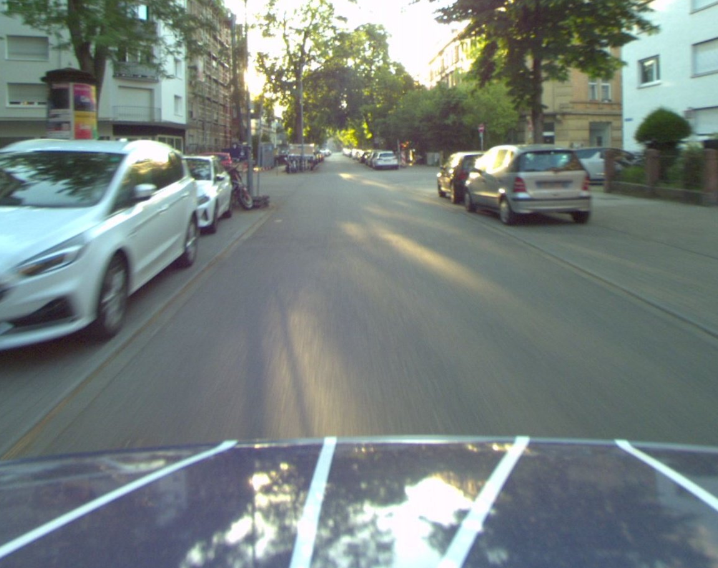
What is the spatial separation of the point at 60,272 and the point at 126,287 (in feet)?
2.95

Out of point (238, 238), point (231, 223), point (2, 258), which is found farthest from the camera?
point (231, 223)

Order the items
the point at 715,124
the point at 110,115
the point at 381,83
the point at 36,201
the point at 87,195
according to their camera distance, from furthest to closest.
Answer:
1. the point at 381,83
2. the point at 110,115
3. the point at 715,124
4. the point at 87,195
5. the point at 36,201

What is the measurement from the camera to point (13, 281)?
12.7 ft

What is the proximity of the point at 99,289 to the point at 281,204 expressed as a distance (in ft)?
43.6

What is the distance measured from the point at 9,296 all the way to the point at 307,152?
42.1 m

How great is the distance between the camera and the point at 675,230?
11198 mm

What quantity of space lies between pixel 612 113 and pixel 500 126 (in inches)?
390

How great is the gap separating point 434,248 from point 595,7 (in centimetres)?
887

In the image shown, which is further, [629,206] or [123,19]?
[629,206]

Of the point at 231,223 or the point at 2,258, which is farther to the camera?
the point at 231,223

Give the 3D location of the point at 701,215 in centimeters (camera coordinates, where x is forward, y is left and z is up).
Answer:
(1285, -748, 160)

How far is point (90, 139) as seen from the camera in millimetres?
16700

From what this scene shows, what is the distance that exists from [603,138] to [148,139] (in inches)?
1491

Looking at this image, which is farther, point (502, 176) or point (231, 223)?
point (231, 223)

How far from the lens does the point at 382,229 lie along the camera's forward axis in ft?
38.5

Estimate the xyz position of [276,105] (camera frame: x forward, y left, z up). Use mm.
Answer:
(44448, 6857, 14597)

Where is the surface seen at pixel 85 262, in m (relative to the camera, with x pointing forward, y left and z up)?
(4.30, 2.09, 0.18)

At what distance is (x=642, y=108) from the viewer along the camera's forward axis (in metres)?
27.9

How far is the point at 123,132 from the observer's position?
33104mm

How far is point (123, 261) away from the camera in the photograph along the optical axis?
4.98m

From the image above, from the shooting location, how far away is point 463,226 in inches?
482

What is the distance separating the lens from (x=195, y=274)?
25.4 ft
